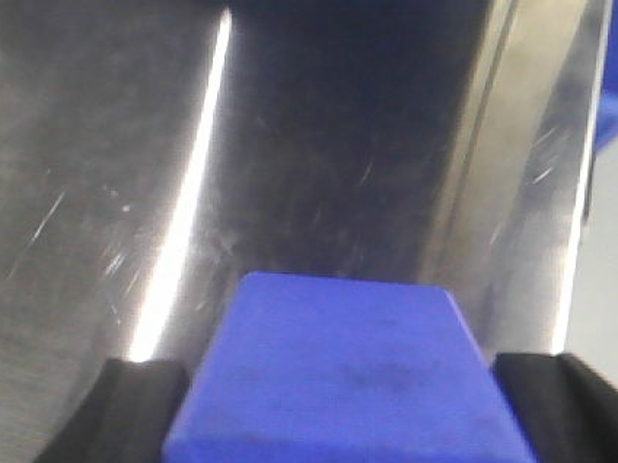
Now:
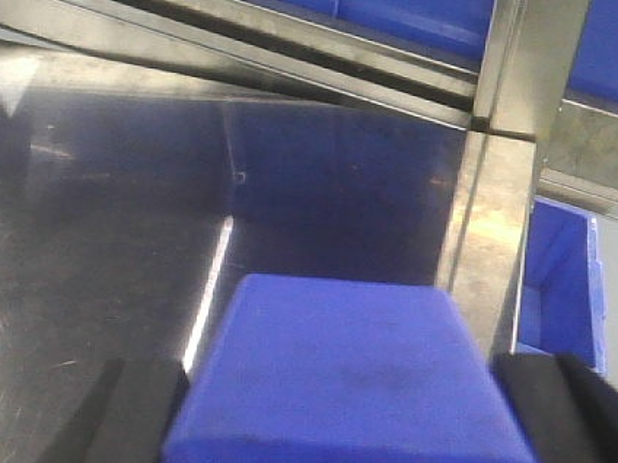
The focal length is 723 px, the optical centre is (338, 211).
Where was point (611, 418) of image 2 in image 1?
on the gripper
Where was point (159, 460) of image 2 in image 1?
on the gripper
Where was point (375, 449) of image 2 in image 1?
moved
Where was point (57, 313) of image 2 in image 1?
[30, 168]
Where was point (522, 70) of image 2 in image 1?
out of view
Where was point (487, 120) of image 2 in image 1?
out of view
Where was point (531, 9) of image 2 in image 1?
out of view
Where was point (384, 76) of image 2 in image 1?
out of view
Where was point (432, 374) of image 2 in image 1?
on the gripper
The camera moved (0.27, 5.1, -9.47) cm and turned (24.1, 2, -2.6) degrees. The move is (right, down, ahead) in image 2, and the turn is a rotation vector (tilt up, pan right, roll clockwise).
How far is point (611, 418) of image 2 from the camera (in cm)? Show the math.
Match in image 1: it moves with the camera, so can't triangulate
Depth ≈ 9.1 cm
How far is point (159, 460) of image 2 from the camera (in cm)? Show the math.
Match in image 1: it moves with the camera, so can't triangulate
Depth ≈ 8.5 cm
